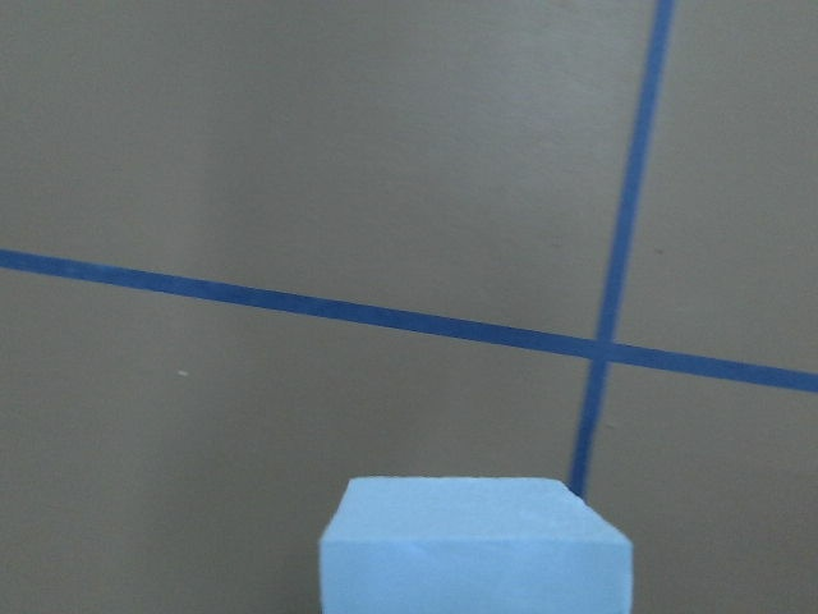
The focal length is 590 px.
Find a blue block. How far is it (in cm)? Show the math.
Position in the image: (410, 544)
Edge pixels: (321, 545), (630, 545)
Apparent span = 630 - 321 = 309 px
True span: about 6.0 cm
Distance = focal length * true span / apparent span = 590 * 6.0 / 309 = 11.5 cm
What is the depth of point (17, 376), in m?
0.31
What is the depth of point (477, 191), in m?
0.32
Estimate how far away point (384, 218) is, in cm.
31.9
